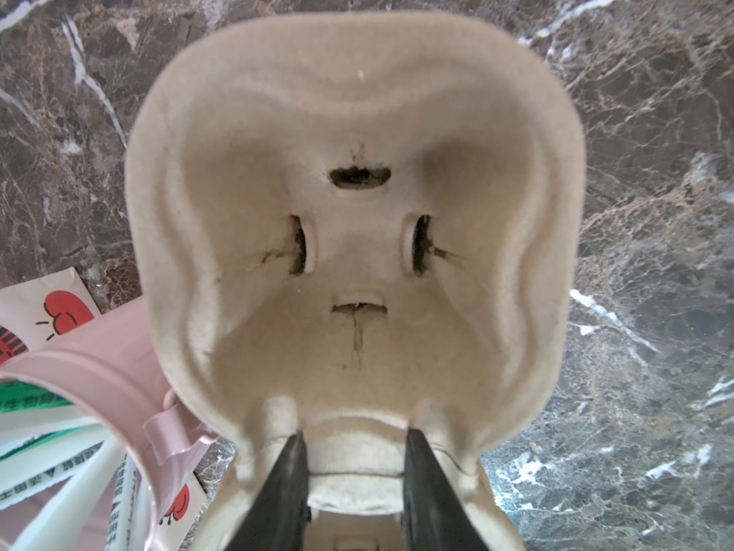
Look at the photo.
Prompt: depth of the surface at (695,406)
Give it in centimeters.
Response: That's 21.8 centimeters.

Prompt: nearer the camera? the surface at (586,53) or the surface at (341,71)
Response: The surface at (341,71).

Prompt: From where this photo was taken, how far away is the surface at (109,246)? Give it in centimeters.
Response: Roughly 21.1 centimeters.

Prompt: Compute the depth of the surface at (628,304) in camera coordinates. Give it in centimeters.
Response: Around 20.1 centimeters.

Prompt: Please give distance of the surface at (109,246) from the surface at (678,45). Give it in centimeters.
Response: Estimated: 35.6 centimeters.

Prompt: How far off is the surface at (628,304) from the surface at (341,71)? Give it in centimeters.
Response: It comes to 22.7 centimeters.

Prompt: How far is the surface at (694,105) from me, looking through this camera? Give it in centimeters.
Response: 16.9 centimeters or so.

